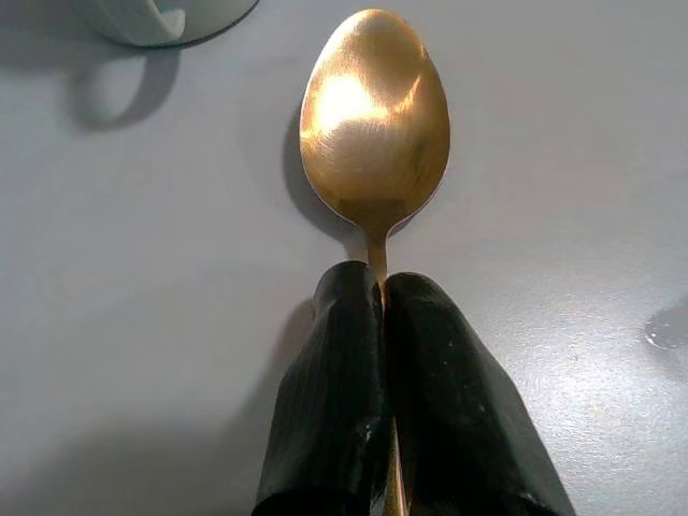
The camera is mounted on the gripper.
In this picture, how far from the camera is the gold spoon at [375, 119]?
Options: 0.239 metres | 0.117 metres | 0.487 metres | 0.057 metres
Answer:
0.117 metres
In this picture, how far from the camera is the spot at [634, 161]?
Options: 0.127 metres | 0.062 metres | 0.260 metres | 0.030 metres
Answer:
0.127 metres
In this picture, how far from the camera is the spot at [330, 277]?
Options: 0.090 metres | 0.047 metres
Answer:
0.090 metres
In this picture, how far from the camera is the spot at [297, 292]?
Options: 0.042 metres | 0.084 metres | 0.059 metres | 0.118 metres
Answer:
0.118 metres
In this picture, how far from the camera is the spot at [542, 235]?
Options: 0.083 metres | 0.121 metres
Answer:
0.121 metres
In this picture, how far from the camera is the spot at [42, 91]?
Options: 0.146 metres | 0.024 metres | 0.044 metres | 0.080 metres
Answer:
0.146 metres
